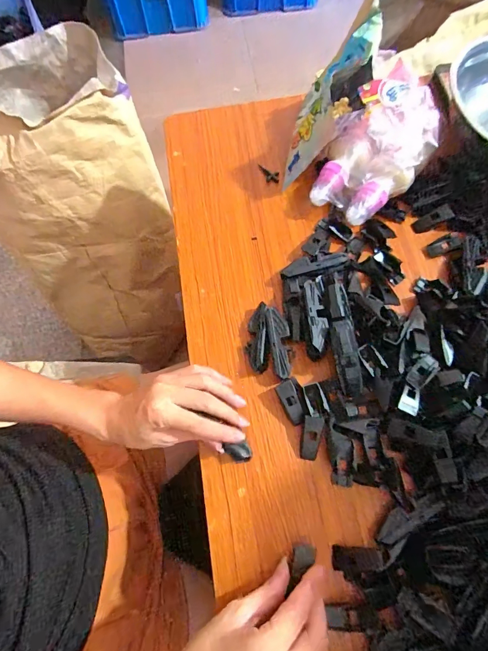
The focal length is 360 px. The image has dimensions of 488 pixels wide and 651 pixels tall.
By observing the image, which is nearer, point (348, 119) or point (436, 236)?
point (348, 119)

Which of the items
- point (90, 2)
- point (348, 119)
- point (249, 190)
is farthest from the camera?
point (90, 2)

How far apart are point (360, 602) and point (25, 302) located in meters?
1.20

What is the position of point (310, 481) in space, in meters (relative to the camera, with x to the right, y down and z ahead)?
(0.061, 0.142, 0.328)

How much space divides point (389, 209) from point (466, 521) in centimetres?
32.4

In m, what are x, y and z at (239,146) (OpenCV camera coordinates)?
(-0.006, -0.231, 0.466)

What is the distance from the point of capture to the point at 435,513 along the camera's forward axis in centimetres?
29.7

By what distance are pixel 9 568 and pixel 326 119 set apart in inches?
20.18

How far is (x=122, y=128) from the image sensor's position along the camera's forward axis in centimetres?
58.4

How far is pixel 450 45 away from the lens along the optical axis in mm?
526

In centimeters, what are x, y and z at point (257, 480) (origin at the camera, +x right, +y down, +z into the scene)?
(1.2, 14.1, 32.8)

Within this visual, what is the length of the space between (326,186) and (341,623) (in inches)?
16.04

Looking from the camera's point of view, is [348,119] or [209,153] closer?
[348,119]

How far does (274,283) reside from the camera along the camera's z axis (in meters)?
0.40

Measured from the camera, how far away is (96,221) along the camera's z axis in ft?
2.14

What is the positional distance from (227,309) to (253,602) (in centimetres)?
25.4

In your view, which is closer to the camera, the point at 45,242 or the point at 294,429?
the point at 294,429

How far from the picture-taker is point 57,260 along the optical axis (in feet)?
2.45

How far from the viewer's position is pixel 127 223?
0.68 m

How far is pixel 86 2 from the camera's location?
1522mm

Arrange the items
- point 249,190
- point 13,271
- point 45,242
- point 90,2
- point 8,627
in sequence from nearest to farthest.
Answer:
1. point 8,627
2. point 249,190
3. point 45,242
4. point 13,271
5. point 90,2

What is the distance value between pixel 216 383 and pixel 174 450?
267mm

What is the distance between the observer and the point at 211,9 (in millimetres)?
1543
